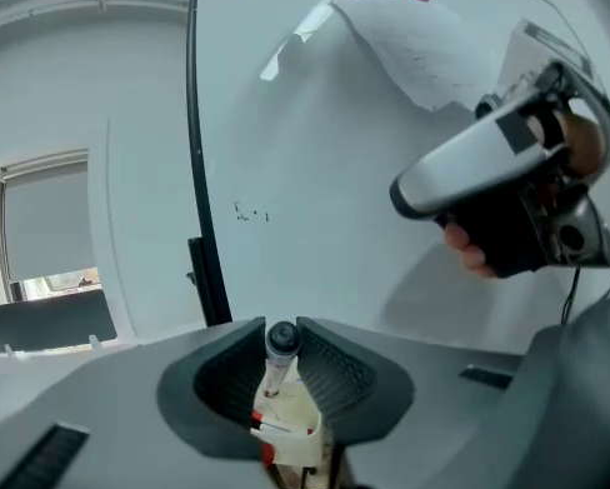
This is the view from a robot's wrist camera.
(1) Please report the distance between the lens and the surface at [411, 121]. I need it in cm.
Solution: 18.8 centimeters
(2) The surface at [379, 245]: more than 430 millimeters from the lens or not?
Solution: No
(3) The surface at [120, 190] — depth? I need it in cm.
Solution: 61.0 centimeters
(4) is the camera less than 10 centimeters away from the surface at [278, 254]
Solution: No
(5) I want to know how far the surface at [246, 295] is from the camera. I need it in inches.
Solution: 9.6 inches
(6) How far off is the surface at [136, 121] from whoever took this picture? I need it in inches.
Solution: 24.5 inches
